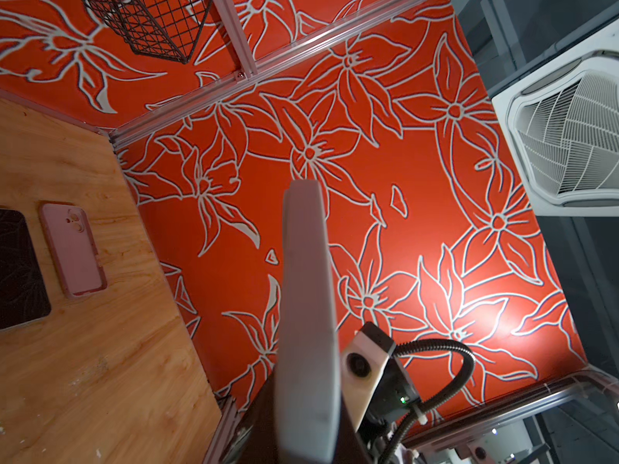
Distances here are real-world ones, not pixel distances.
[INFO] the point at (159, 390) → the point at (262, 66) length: 72.4 cm
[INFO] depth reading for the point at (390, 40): 67.6 cm
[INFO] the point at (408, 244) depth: 71.1 cm
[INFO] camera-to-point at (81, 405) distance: 35.3 cm
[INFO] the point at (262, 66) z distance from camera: 65.5 cm
